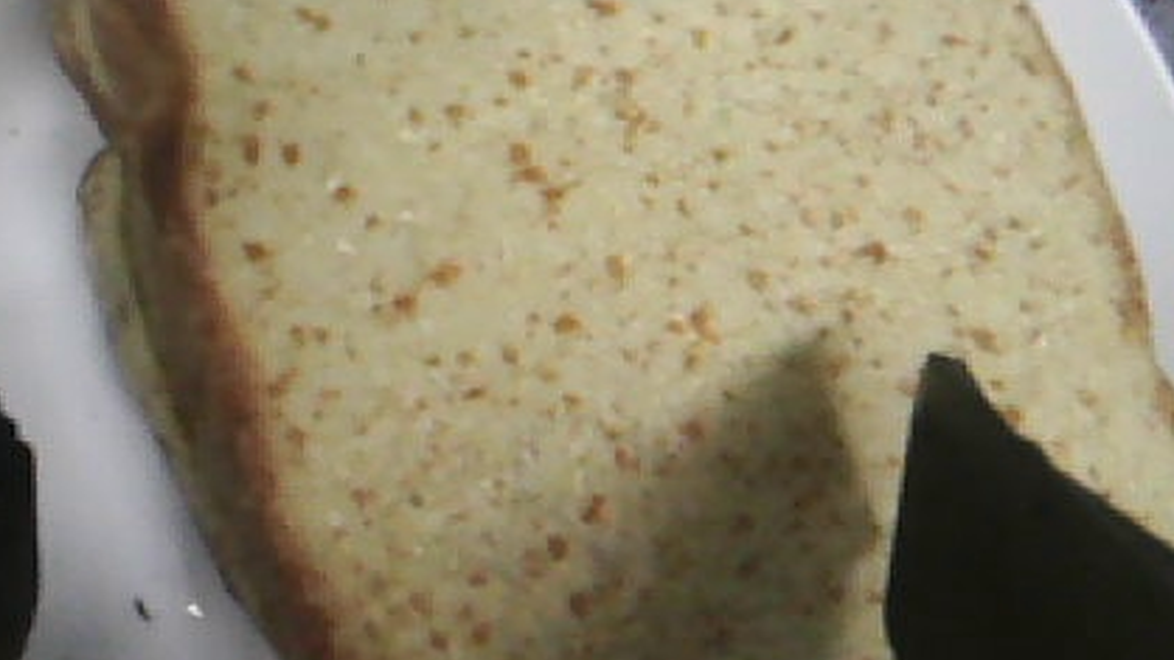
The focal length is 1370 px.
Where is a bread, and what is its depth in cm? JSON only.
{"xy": [574, 99], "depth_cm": 13.8}
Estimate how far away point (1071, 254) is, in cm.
15.9
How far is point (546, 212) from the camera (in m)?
0.134
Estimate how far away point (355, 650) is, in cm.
12.4
